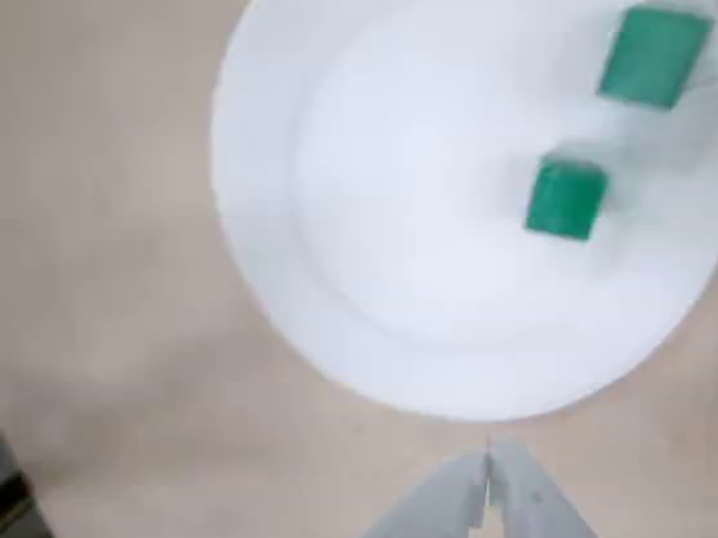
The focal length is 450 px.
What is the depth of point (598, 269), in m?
0.167
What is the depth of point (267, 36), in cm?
16.1
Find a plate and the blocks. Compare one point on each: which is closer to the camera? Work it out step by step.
Plate: at (387, 206), depth ≈ 17.6 cm
Blocks: at (565, 200), depth ≈ 14.9 cm
Comparison: 14.9 < 17.6
Closer to the camera: blocks
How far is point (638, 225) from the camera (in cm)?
16.1
